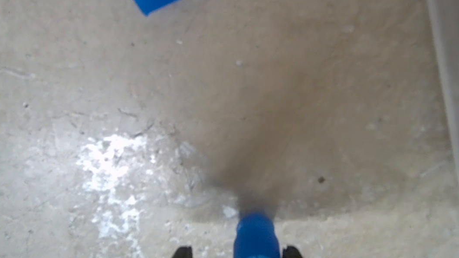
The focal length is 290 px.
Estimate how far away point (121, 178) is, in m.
0.101
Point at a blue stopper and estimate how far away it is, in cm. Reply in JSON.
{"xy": [257, 256], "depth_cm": 8.9}
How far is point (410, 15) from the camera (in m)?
0.084
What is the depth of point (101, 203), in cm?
10.4
